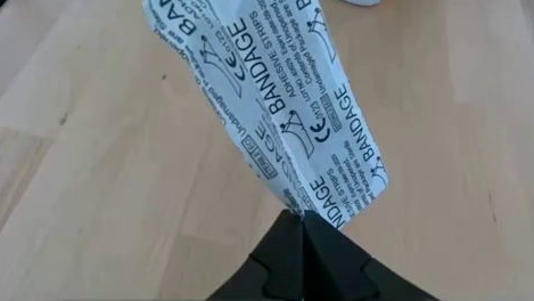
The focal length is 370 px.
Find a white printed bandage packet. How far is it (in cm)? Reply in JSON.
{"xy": [237, 14], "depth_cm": 9.4}
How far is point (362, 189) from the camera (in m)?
0.122
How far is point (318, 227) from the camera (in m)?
0.092
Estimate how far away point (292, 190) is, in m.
0.105
